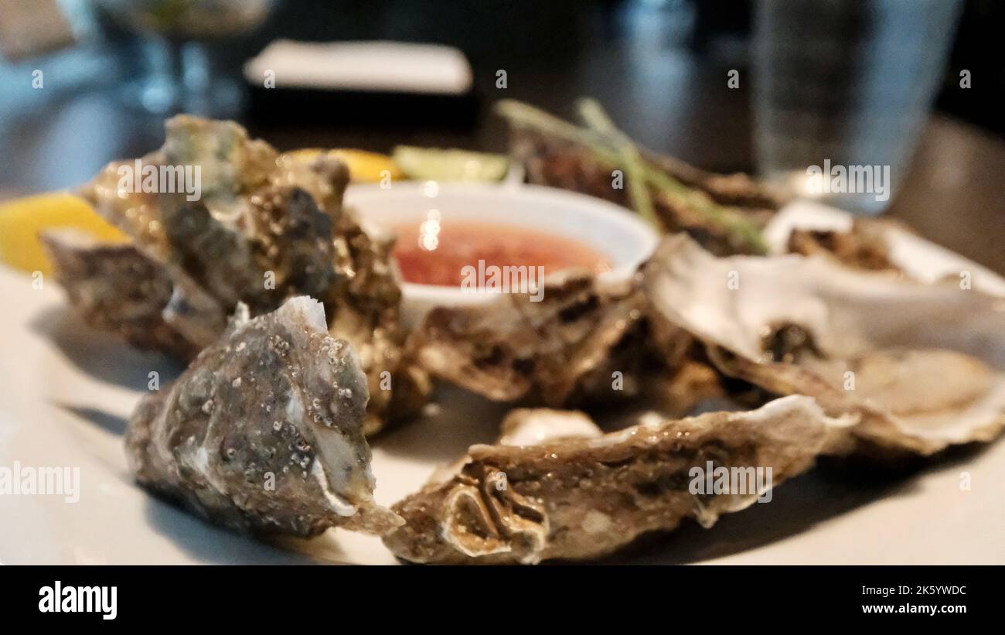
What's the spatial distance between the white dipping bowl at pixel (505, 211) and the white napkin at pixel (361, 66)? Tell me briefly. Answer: roughly 21.6 centimeters
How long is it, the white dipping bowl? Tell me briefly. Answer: Around 8.0 centimeters, longest side.
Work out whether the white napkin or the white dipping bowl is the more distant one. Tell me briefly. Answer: The white napkin.
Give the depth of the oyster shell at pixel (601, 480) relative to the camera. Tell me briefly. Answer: 23.2 centimeters or so.
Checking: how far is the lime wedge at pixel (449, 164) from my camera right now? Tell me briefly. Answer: Depth: 39.7 centimeters.
